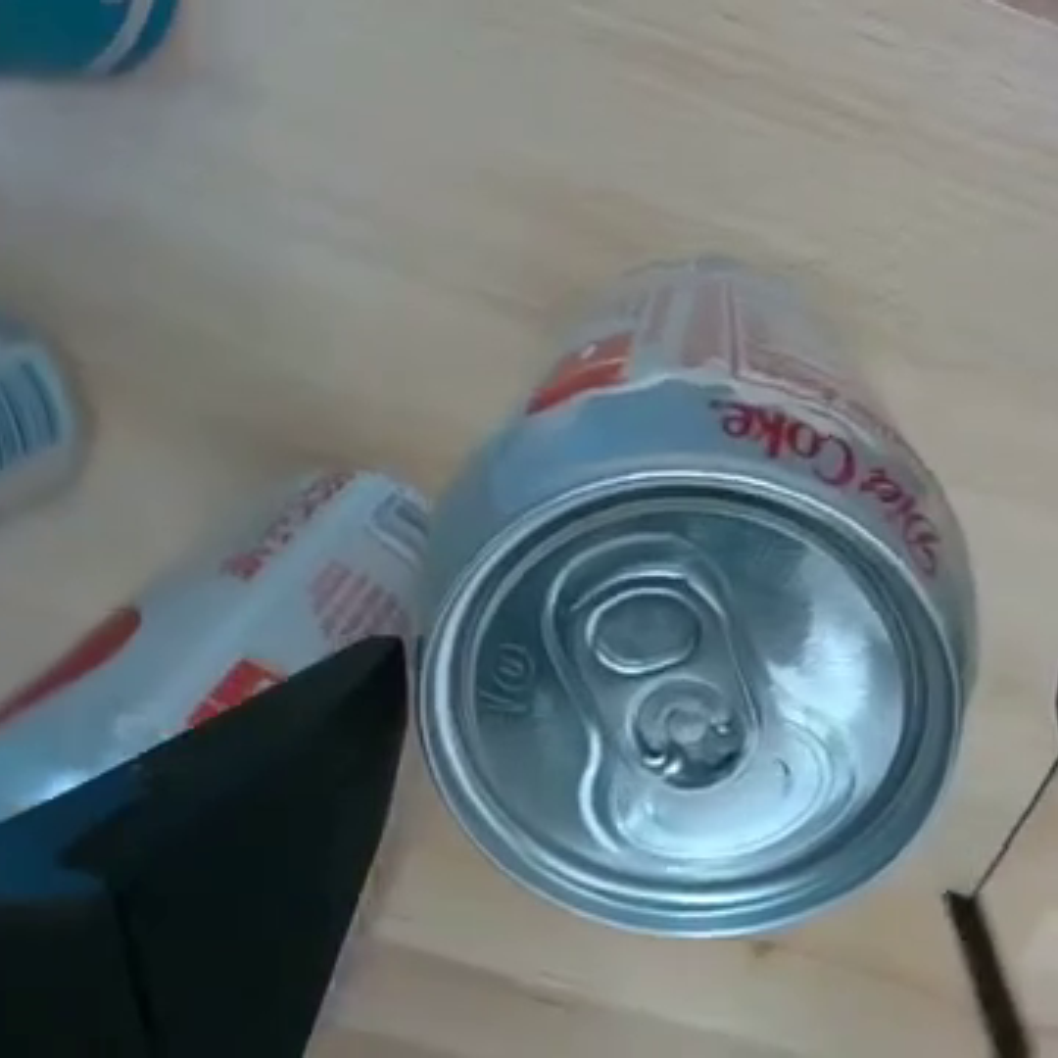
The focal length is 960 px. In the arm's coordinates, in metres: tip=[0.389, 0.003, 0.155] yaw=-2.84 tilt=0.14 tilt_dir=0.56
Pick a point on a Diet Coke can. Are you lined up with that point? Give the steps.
Diet Coke can: pixel (295, 589)
Spot straight below the gripper: (753, 695)
Error right in the image ≈ -0.079 m
Error up in the image ≈ -0.012 m, ignoring height (the point only appears above the landing spot because of the viewpoint)
Image right, in the arm's axes = (cos(yaw), sin(yaw)) = (cos(-2.84), sin(-2.84)) = (-0.955, -0.297)
Image up, in the arm's axes = (-sin(yaw), cos(yaw)) = (0.297, -0.955)
Move = error right · image right + error up · image up = -0.079 · (-0.955, -0.297) + (-0.012) · (0.297, -0.955) = (0.072, 0.035) m
Target = tip + move = (0.389, 0.003) + (0.072, 0.035) = (0.461, 0.038) m
Distance to move = √(0.072² + 0.035²) = 0.080 m
Lined up (within 0.02 m)? 0.080 ≥ 0.02, so no
